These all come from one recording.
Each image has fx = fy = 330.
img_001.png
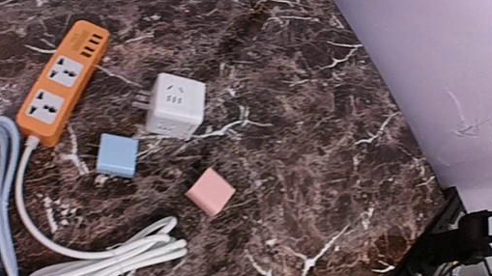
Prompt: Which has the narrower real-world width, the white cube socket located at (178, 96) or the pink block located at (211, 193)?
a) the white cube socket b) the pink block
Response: b)

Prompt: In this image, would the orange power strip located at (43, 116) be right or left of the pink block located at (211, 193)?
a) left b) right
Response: a)

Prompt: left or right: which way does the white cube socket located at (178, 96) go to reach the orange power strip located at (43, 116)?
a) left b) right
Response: a)

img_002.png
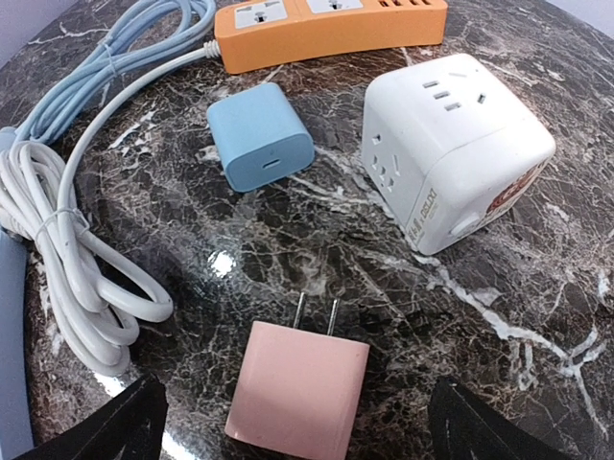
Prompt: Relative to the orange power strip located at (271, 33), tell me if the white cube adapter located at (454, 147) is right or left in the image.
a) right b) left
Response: a)

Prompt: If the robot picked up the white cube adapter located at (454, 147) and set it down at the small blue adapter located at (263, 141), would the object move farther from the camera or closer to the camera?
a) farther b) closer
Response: a)

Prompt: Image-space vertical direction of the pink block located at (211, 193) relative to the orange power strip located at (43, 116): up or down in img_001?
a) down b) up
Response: a)

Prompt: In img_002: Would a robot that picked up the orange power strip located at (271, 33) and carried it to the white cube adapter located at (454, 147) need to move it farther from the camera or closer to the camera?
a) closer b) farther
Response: a)

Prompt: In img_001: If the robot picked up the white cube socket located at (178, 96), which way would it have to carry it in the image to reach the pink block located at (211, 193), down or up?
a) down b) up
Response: a)

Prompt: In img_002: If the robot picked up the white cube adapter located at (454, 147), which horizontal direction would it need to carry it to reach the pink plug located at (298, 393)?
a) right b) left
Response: b)

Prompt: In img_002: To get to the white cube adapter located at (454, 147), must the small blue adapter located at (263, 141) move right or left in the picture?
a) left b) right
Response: b)

